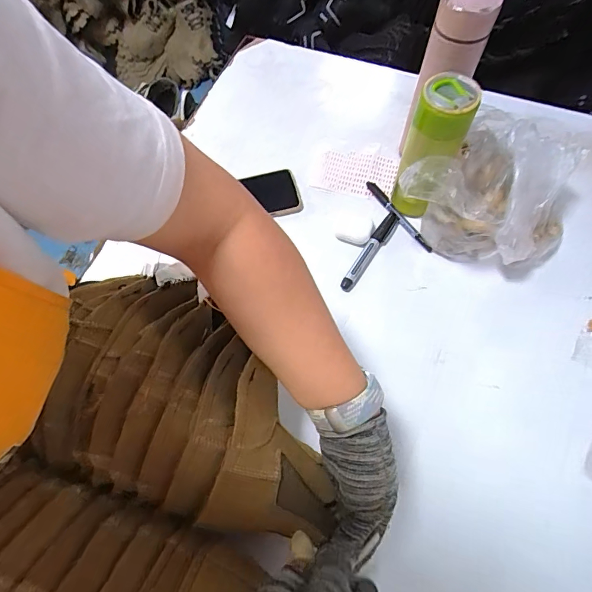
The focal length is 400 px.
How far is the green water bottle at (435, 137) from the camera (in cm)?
50.8
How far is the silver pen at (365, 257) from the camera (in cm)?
55.1
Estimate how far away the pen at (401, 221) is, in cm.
57.6
